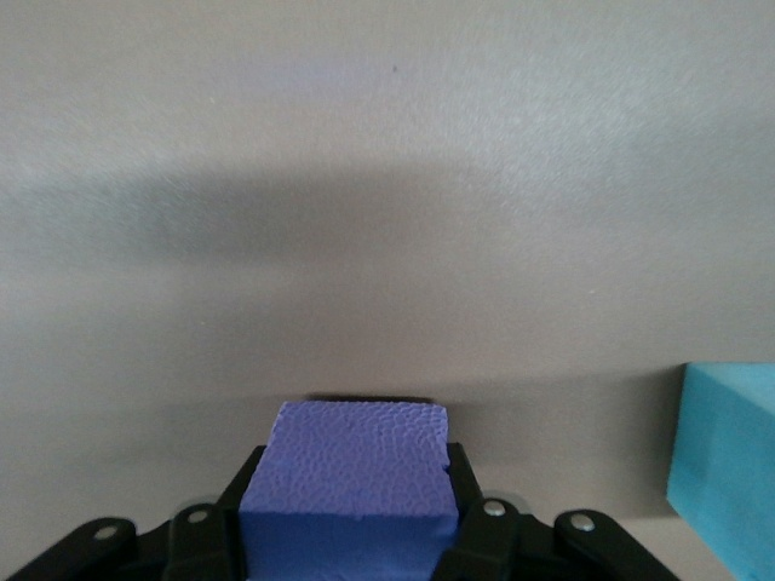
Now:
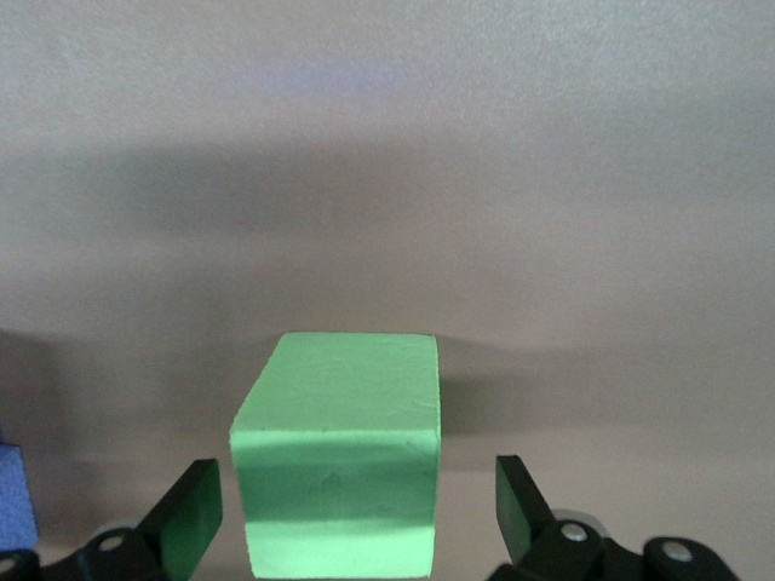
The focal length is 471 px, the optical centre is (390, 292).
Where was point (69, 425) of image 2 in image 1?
out of view
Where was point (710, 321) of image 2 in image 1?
out of view
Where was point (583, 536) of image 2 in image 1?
on the gripper
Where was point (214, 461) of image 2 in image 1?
on the gripper
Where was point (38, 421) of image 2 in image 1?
out of view
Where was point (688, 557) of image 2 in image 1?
on the gripper
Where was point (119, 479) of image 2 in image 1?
out of view
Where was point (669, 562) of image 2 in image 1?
on the gripper
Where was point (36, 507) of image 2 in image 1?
out of view
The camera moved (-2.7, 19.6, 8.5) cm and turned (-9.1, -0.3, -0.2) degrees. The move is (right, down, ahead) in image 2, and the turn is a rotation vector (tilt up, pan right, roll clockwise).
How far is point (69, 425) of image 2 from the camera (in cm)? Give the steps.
In image 1: out of view, so can't triangulate
Depth by eye: about 20.4 cm
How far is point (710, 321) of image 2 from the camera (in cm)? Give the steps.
In image 1: out of view, so can't triangulate
Depth by eye: about 17.4 cm
